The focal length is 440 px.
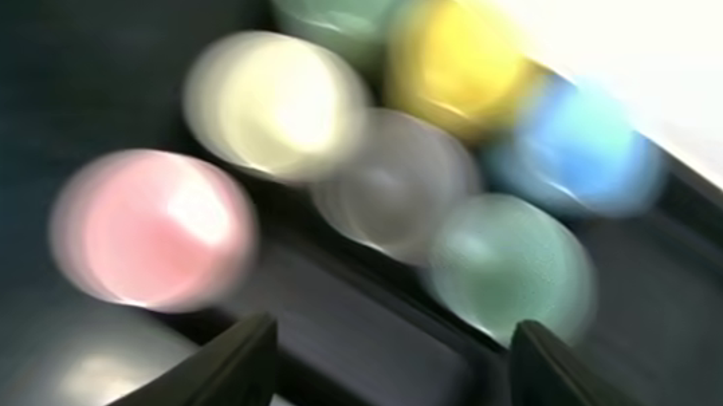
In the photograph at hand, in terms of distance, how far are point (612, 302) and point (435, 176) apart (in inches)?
7.88

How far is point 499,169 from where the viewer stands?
0.260m

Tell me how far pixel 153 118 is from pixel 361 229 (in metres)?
0.177

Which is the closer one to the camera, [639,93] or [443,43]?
[443,43]

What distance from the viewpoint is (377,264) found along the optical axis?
0.310 meters

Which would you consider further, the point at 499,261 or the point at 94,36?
the point at 94,36

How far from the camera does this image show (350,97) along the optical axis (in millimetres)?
250

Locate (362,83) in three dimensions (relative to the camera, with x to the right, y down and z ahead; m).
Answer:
(0.001, -0.073, 0.267)

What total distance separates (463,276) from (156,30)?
27.3 cm

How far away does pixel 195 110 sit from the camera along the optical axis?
0.310 meters

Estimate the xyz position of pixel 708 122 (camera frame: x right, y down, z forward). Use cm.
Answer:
(24.9, -5.8, 30.3)

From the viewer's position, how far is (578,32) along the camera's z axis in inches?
11.67

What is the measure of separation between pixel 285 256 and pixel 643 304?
11.15 inches

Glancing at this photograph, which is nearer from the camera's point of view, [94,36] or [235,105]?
[235,105]

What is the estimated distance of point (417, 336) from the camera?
306 mm

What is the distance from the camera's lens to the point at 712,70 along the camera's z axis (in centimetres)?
30.3

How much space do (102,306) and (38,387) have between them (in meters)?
0.058

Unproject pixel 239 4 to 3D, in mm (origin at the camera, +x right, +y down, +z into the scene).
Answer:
(-91, -148, 329)

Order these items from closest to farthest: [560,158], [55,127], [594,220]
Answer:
1. [560,158]
2. [55,127]
3. [594,220]

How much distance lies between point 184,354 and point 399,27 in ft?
0.809

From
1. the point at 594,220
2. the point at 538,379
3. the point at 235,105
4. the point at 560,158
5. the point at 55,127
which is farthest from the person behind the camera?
the point at 594,220

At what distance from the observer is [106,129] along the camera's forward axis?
30.0 centimetres

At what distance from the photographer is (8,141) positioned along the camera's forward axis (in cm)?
28.9
